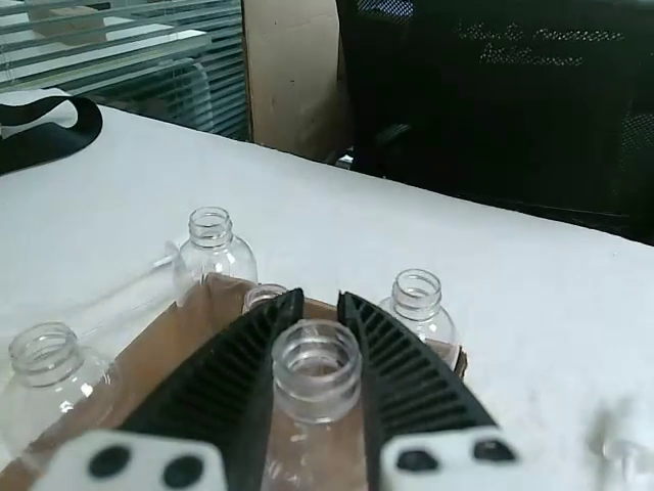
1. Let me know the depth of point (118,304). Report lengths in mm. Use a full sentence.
The distance from the camera to point (118,304) is 340 mm.
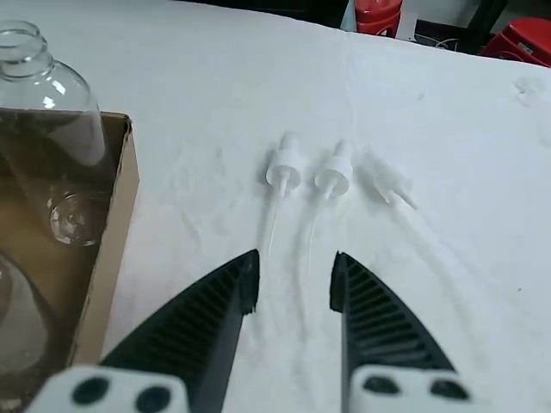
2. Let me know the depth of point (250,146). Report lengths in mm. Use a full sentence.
The distance from the camera to point (250,146) is 288 mm.
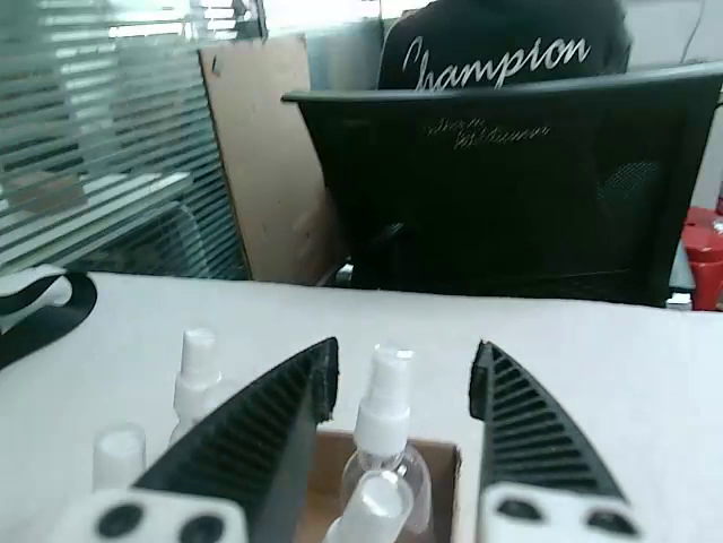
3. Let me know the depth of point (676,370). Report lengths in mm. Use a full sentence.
The distance from the camera to point (676,370) is 378 mm.
